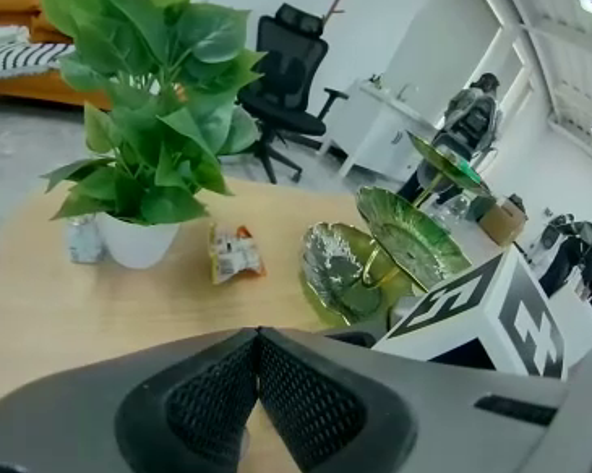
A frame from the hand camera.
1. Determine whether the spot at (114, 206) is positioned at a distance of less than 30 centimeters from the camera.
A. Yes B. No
A
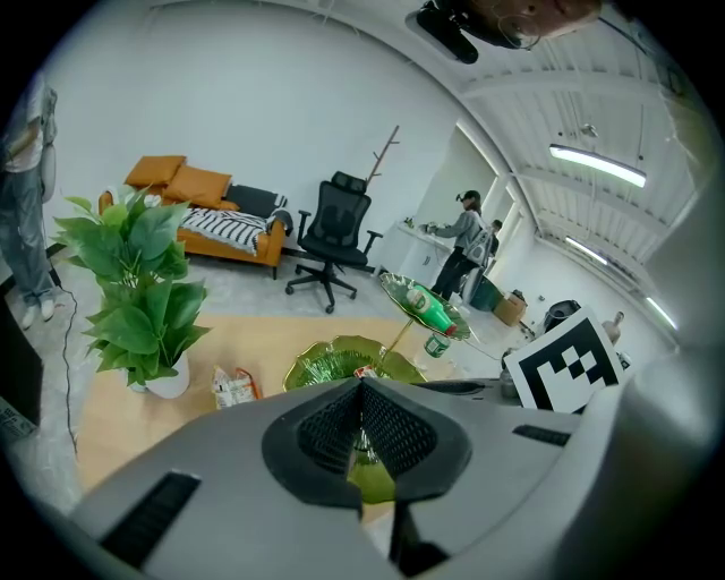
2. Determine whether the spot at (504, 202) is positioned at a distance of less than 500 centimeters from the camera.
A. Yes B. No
A
